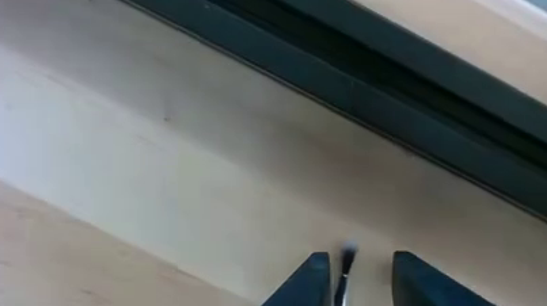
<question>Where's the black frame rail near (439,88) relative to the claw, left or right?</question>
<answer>right</answer>
